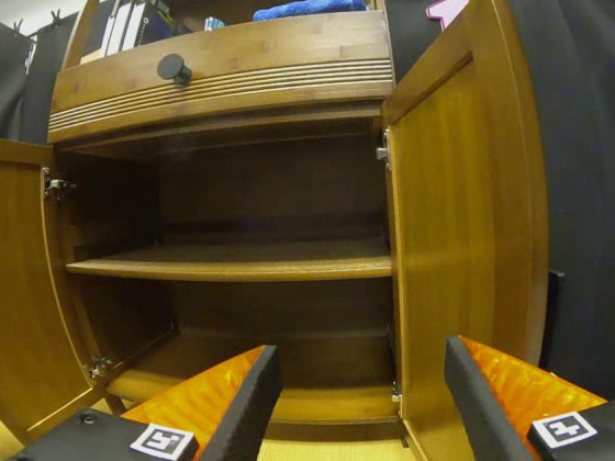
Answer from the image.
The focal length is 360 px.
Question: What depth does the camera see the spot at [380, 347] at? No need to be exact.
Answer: Roughly 66 centimetres.

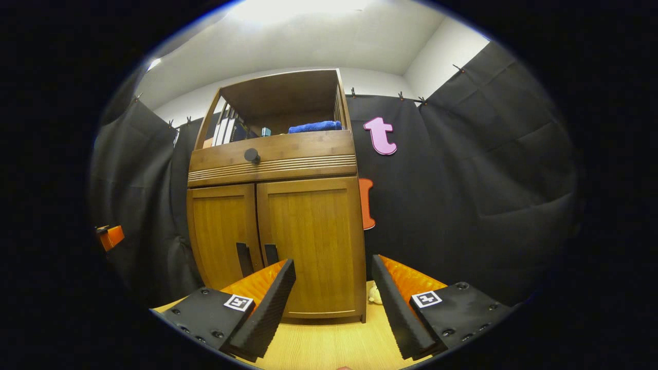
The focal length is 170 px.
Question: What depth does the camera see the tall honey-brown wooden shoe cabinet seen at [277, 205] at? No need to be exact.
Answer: Roughly 45 centimetres.

